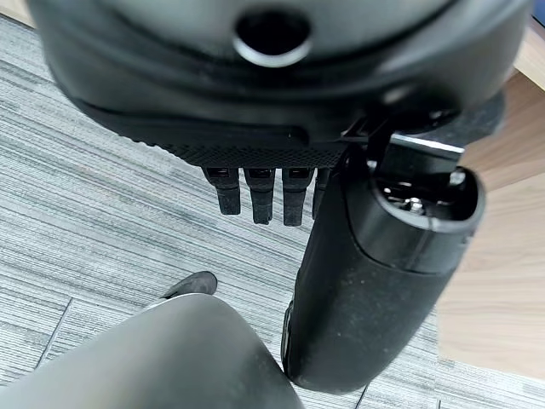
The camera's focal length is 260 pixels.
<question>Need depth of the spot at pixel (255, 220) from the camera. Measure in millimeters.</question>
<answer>210 mm.</answer>
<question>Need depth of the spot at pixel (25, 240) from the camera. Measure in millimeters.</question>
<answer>509 mm.</answer>
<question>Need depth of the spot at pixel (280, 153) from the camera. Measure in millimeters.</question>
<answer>83 mm.</answer>
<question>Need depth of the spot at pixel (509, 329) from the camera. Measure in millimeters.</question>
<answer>550 mm.</answer>
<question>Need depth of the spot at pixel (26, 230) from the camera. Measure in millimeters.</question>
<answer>512 mm.</answer>
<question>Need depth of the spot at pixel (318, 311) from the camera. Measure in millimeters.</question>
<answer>71 mm.</answer>
